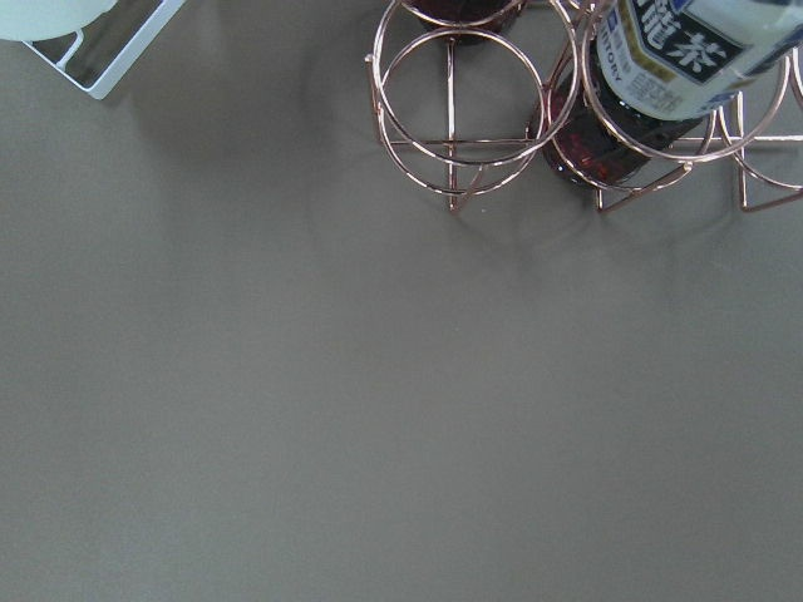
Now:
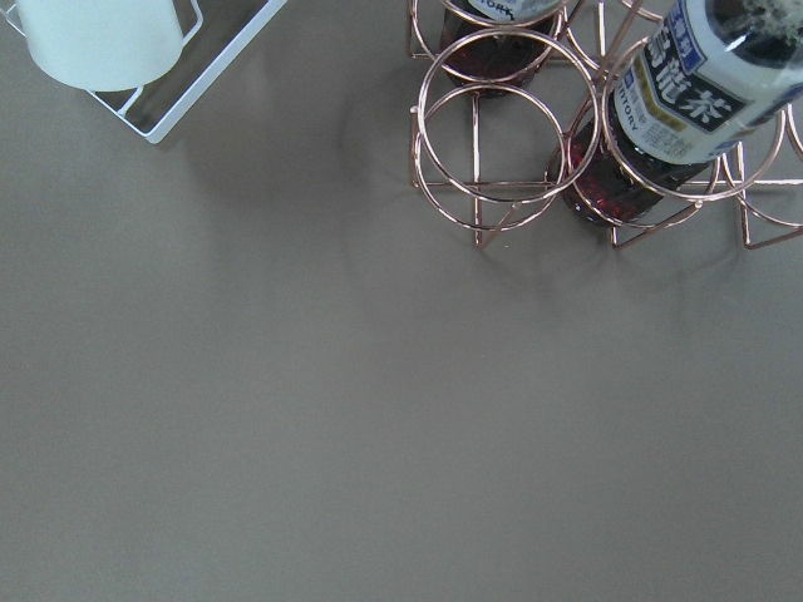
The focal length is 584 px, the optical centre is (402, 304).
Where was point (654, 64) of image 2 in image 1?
[639, 3]
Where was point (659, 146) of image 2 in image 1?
[645, 99]
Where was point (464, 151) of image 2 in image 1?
[439, 105]
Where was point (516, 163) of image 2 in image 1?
[495, 119]
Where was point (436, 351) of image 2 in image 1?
[406, 324]
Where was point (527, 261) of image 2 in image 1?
[506, 227]
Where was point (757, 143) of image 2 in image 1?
[757, 95]
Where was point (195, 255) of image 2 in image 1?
[146, 222]
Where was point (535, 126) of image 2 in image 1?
[516, 77]
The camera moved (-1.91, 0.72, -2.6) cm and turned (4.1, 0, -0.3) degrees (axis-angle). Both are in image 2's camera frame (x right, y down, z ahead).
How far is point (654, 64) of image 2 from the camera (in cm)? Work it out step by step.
Match in image 1: (639, 3)
Lens distortion: small
With the camera's turn undone = (639, 3) rotated by (-4.1, 0, 0.3) degrees = (633, 55)
Disparity in x = 633 - 654 = -21 px
Pixels from centre = 633 - 402 = 231 px
Depth = (focal length * move right - pixels from centre * move ahead) / disparity = (584 * (-1.91) - 231 * (-2.6)) / (-21) = (-1115.44 - (-600.6)) / (-21) = -514.84 / (-21) = 24.5 cm
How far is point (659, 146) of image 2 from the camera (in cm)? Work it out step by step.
Match in image 1: (645, 99)
Lens distortion: small
With the camera's turn undone = (645, 99) rotated by (-4.1, 0, 0.3) degrees = (641, 146)
Disparity in x = 641 - 659 = -18 px
Pixels from centre = 641 - 402 = 239 px
Depth = (focal length * move right - pixels from centre * move ahead) / disparity = (584 * (-1.91) - 239 * (-2.6)) / (-18) = (-1115.44 - (-621.4)) / (-18) = -494.04 / (-18) = 27.4 cm
